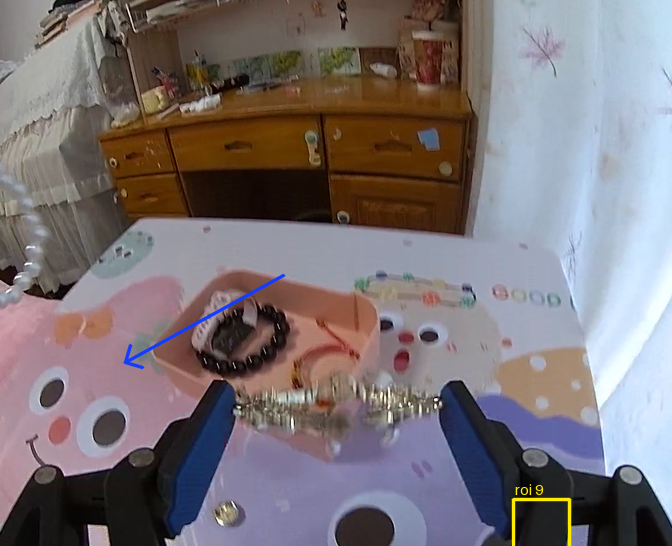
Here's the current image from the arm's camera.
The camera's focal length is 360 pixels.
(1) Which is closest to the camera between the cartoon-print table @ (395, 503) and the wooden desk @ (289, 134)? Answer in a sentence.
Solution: The cartoon-print table is closer to the camera.
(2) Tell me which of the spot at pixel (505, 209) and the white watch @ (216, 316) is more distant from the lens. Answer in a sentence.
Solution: The spot at pixel (505, 209) is the farther one.
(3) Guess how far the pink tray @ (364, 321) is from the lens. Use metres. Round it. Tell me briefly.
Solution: Somewhere near 0.32 m.
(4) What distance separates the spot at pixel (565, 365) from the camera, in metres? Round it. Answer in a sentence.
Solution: I'd estimate 0.28 m.
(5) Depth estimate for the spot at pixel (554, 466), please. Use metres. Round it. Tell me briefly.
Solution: Depth: 0.07 m.
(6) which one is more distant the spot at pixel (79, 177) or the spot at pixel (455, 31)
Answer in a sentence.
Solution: The spot at pixel (79, 177) lies farther out.
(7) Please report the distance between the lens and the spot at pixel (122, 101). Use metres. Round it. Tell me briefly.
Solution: About 1.10 m from the camera.
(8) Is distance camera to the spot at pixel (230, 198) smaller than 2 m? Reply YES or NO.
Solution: YES
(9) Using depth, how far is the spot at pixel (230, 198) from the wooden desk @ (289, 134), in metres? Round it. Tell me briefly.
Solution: Looks like 0.51 m.
